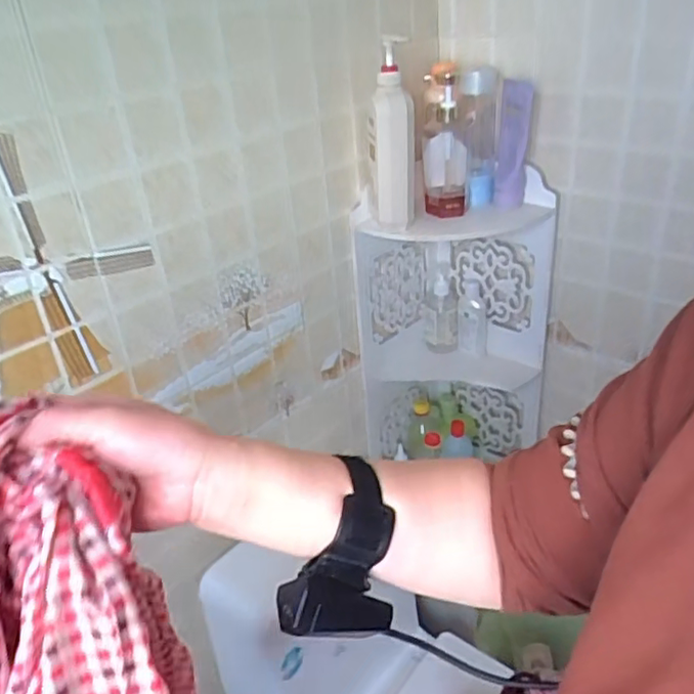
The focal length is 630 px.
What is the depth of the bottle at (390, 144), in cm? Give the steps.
Edges: (391, 35), (390, 227)
True span ≈ 28.1 cm
Apparent span = √((391 - 390)² + (227 - 35)²) = 192 px
Depth = focal length × true span / apparent span = 630 × 28.1 / 192 = 92.2 cm
